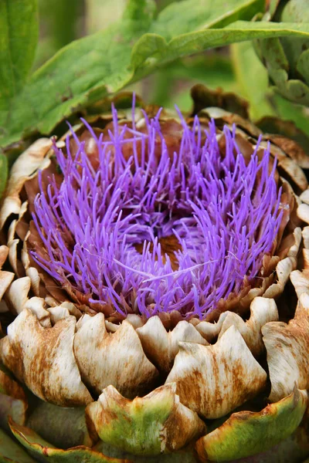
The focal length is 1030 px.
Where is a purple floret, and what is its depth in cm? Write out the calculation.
Location: (157, 211)
Opposite edges: (39, 230), (278, 209)
Span in the image = sqrt((278 - 39)^2 + (230 - 209)^2) = 240 px
True span: about 7.0 cm
Depth = focal length * true span / span in the image = 1030 * 7.0 / 240 = 30.0 cm
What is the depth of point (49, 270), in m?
0.29
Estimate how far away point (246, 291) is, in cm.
28.3
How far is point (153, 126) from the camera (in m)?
0.32
